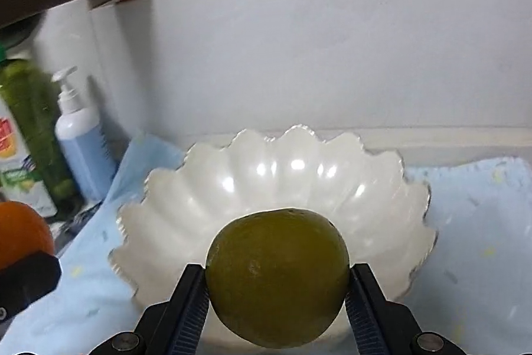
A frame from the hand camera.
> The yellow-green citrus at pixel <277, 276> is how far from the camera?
10.0 centimeters
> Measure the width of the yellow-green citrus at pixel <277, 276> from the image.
4.5 centimeters
